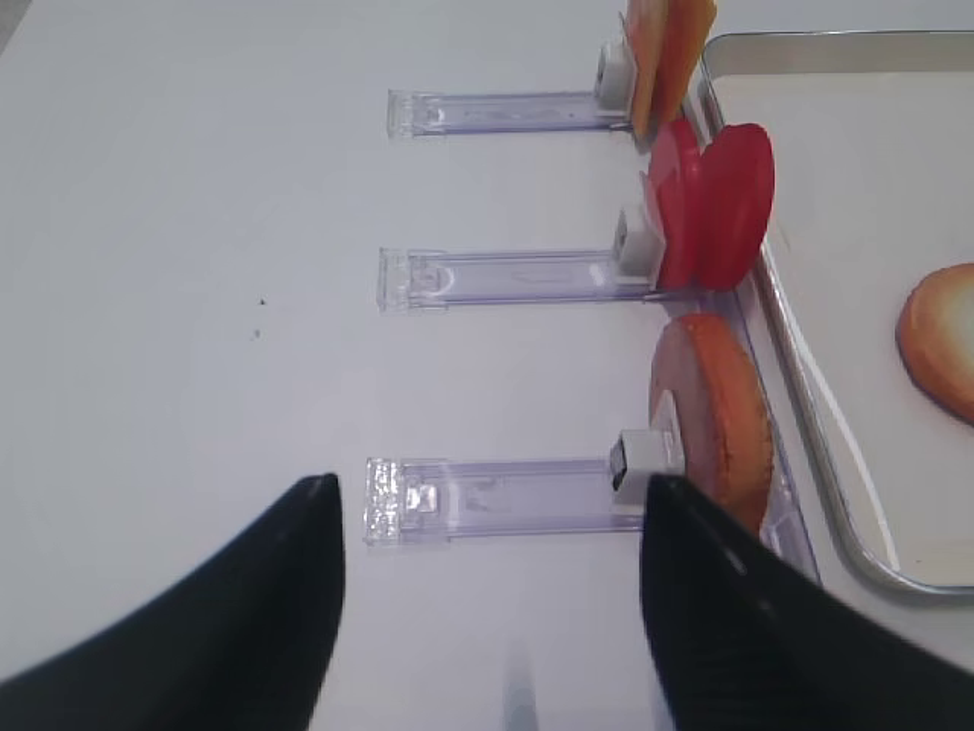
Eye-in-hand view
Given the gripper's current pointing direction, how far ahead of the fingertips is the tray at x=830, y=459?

185 mm more.

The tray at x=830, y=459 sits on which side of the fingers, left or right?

Looks like right.

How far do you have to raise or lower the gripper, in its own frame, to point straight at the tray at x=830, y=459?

It's 104 mm down.

